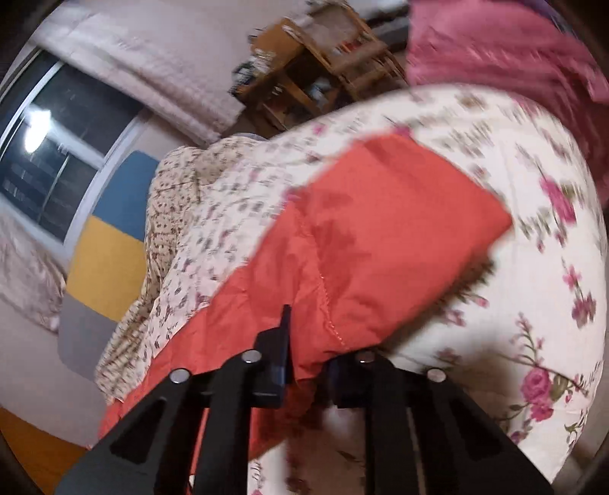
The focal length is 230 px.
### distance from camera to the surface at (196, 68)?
~1.037 m.

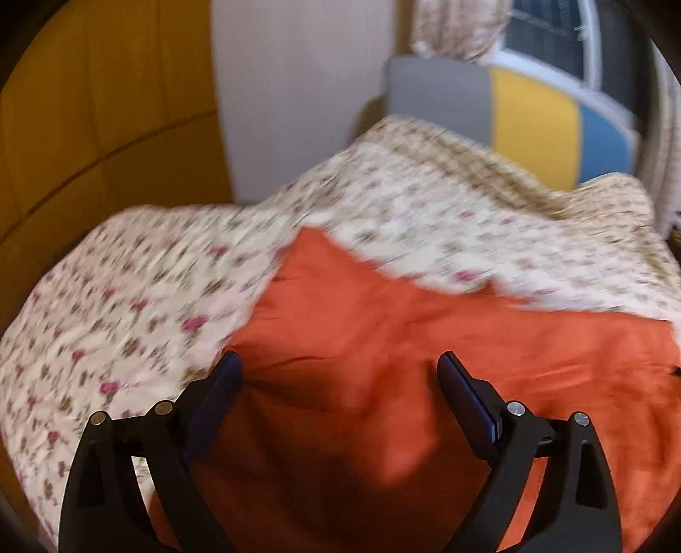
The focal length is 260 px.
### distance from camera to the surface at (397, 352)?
~0.128 m.

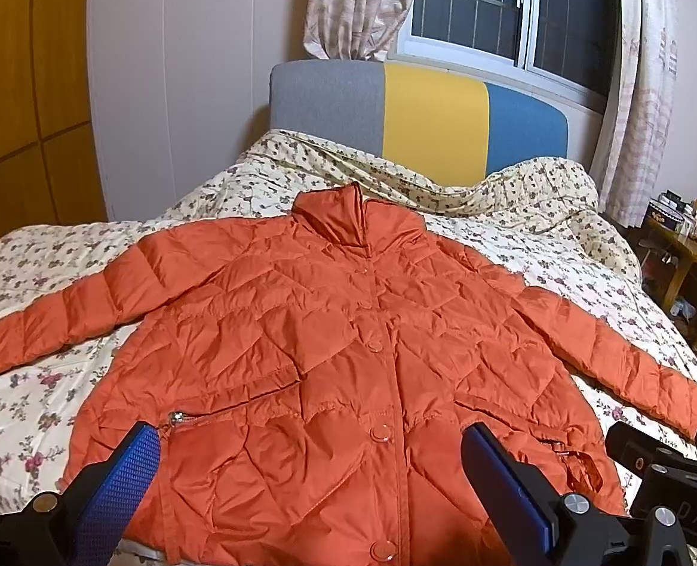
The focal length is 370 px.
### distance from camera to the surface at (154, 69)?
~1.293 m.

